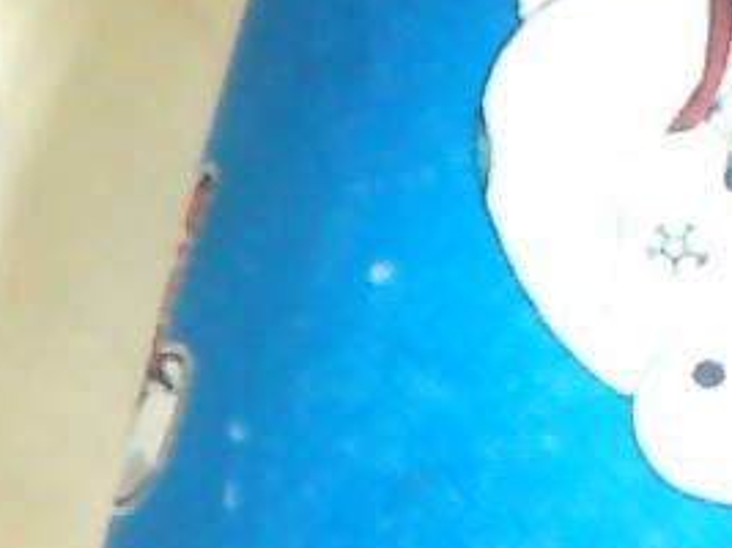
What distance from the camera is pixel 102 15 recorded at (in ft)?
0.592

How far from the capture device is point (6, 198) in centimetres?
18.3

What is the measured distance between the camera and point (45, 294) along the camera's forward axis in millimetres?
186

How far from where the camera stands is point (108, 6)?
18.0cm

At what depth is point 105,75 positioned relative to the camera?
0.596 ft

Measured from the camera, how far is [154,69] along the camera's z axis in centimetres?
18.2

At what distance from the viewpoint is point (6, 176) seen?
0.599 feet
